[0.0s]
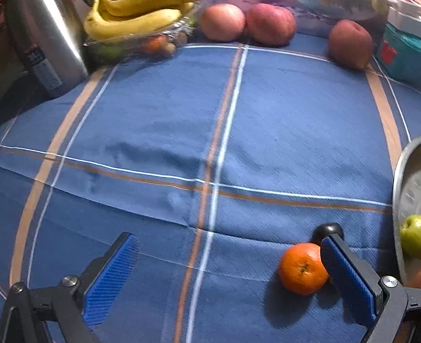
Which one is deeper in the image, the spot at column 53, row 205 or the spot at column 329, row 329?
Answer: spot at column 53, row 205
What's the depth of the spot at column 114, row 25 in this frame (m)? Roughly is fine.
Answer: 0.26
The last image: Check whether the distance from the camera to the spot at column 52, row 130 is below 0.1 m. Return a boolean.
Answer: false
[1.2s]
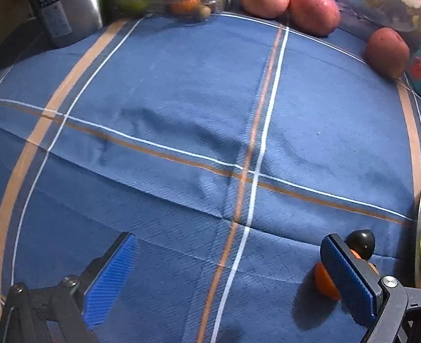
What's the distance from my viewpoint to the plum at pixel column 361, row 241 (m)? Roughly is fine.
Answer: 0.14
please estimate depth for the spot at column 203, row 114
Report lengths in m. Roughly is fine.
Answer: 0.19
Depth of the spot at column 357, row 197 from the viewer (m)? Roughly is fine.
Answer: 0.17
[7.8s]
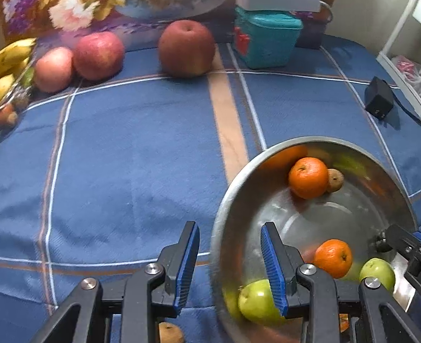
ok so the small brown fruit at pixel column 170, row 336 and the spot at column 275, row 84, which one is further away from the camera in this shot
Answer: spot at column 275, row 84
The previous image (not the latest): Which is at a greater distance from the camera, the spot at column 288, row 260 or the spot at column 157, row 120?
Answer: spot at column 157, row 120
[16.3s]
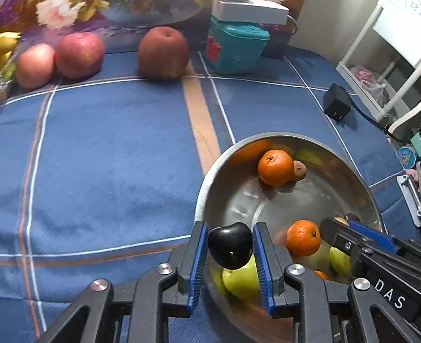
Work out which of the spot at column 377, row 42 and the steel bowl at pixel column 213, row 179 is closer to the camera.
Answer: steel bowl at pixel column 213, row 179
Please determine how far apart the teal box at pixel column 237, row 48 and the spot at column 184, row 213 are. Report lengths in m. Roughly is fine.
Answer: 0.24
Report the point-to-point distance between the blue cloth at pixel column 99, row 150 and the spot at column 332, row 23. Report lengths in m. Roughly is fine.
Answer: 0.61
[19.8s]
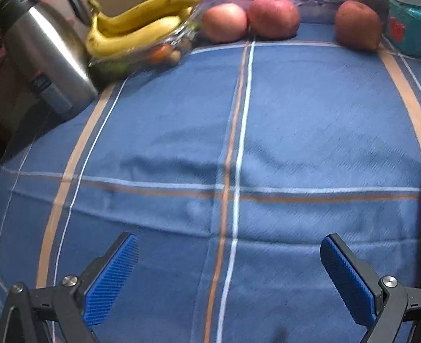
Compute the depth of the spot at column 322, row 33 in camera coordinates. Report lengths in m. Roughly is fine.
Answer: 0.26
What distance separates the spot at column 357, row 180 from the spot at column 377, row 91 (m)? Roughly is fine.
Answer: 0.13
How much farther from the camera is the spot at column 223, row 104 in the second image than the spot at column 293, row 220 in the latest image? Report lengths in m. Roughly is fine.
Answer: 0.04
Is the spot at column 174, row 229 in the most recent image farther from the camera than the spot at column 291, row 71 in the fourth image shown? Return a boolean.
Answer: false
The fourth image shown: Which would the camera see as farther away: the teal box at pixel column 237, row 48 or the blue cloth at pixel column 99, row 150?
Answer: teal box
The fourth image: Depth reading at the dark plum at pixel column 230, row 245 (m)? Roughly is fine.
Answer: 0.12
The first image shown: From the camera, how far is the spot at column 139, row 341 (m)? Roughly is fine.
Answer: 0.14
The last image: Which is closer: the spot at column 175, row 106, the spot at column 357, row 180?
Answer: spot at column 357, row 180
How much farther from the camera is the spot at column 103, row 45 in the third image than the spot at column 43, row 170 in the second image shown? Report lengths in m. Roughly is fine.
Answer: 0.06
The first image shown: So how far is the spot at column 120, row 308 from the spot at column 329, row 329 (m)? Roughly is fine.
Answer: 0.18
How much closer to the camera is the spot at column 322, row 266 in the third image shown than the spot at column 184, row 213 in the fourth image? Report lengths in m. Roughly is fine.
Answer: 0.05
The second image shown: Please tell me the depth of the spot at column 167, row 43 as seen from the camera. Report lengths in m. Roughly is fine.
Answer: 0.23
